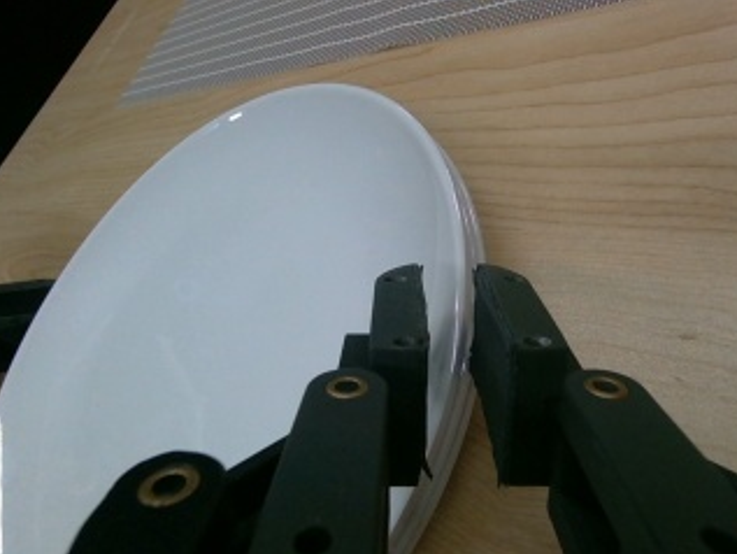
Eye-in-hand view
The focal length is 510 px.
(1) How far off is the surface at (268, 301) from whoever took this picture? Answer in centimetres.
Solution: Approximately 17.8 centimetres.
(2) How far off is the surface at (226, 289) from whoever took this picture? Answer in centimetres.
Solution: Approximately 19.2 centimetres.
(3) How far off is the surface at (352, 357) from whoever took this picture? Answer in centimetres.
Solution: Approximately 8.1 centimetres.
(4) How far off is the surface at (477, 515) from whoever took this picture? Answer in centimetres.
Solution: Approximately 11.7 centimetres.
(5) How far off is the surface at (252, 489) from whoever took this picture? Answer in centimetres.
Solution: Approximately 6.2 centimetres.
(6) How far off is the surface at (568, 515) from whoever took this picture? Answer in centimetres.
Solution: Approximately 6.3 centimetres.
